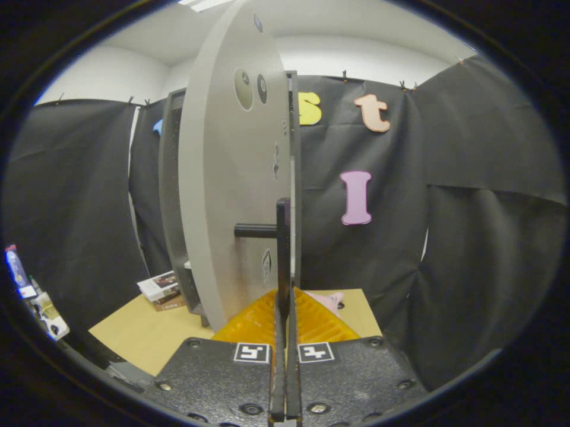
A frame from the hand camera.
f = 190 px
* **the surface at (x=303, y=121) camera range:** 955 millimetres
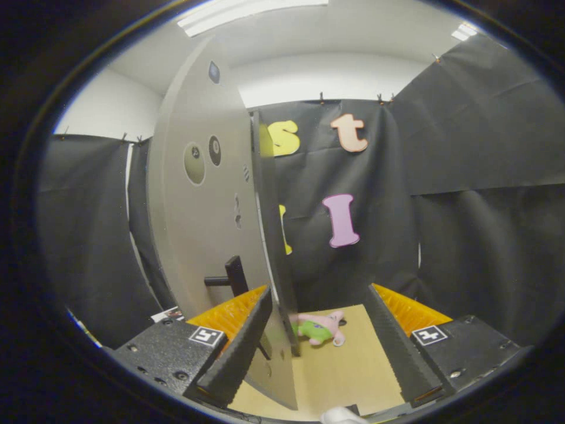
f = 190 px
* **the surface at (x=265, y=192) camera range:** 498 millimetres
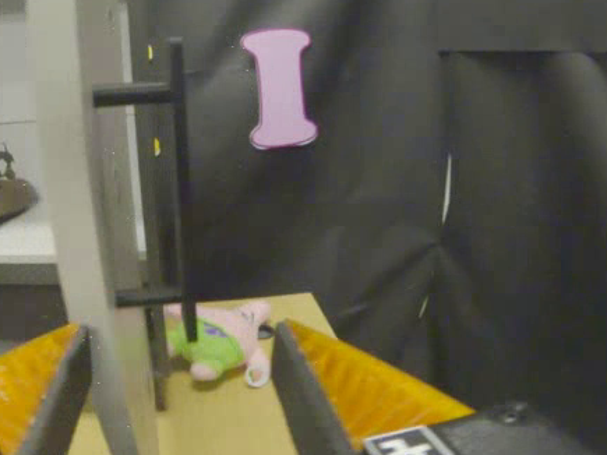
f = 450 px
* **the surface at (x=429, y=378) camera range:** 1302 millimetres
